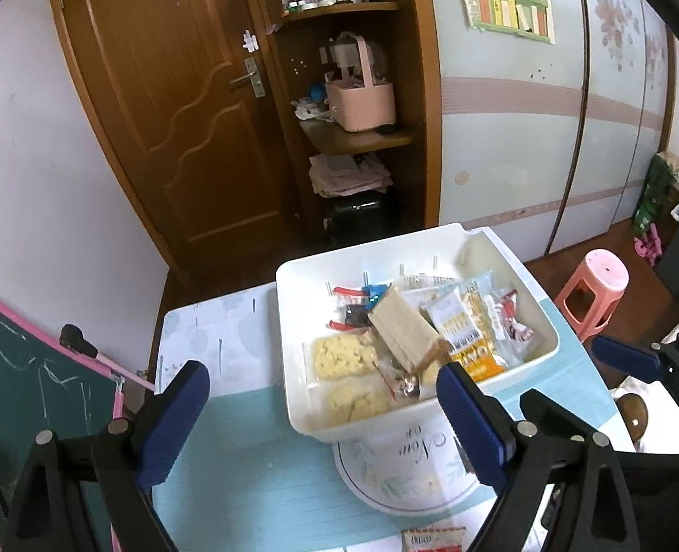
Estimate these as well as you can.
Please determine how far apart the spot at pixel (232, 184) and the spot at pixel (311, 345) are. Answer in meters.
about 1.20 meters
Please determine how far apart the spot at pixel (262, 398) and the spot at pixel (258, 161) are. Answer in meters.
about 1.22 meters
Please determine how far apart the spot at pixel (387, 236) and the spot at pixel (160, 209) are. Answer in meters.
about 1.15 meters
Would you say the spot at pixel (387, 236) or the spot at pixel (224, 499) is farther from the camera?
the spot at pixel (387, 236)
For the spot at pixel (311, 345) and the spot at pixel (160, 209), whose distance to the camera is larger?
the spot at pixel (160, 209)
If I'm looking through this camera, how far away is the spot at pixel (232, 184)? Answer in meters.
about 1.36 meters
